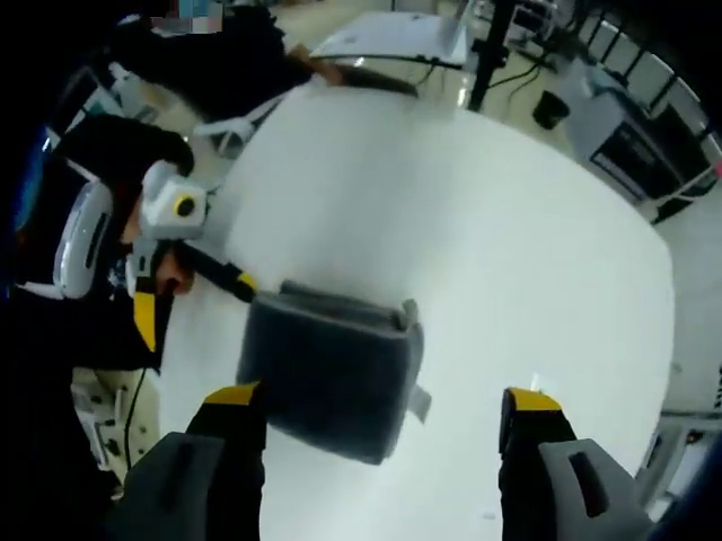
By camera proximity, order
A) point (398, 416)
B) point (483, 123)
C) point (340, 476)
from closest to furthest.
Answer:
1. point (398, 416)
2. point (340, 476)
3. point (483, 123)

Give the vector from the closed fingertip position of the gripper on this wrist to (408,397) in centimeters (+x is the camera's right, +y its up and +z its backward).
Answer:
(2.2, -5.5, -8.0)

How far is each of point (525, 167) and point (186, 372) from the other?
0.671 m

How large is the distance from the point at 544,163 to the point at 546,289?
25.7 centimetres

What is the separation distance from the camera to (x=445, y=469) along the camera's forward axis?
0.238 m

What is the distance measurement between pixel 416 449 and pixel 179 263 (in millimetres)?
364

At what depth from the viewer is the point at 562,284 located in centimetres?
28.7

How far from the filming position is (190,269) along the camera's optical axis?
0.217m

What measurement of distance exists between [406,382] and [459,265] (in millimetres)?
167

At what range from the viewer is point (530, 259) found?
0.297 metres

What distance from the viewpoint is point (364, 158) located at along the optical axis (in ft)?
1.105

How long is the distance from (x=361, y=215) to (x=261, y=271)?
0.157 meters

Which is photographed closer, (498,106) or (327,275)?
(327,275)

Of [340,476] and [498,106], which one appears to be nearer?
[340,476]

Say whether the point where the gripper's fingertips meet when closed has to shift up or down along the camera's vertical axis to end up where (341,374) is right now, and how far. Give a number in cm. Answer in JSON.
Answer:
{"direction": "down", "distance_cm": 2.9}

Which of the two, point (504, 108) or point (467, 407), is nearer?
point (467, 407)

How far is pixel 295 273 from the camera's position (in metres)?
0.301

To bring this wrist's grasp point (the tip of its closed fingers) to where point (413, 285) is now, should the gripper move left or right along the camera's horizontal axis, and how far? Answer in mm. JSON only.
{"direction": "right", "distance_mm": 37}

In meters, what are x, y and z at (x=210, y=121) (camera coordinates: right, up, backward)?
(-0.530, 0.519, -0.504)

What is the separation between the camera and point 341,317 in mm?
226

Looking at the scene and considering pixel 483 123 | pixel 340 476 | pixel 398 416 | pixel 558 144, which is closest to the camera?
pixel 398 416

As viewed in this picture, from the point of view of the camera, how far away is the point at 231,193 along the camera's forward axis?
13.09 inches

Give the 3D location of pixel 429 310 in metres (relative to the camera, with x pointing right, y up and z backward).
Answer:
(0.067, -0.036, -0.286)

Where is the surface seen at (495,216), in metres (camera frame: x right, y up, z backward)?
(0.179, 0.095, -0.312)

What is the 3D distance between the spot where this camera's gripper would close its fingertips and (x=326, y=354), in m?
0.098

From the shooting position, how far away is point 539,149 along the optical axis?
13.58 inches

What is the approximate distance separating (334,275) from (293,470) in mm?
283
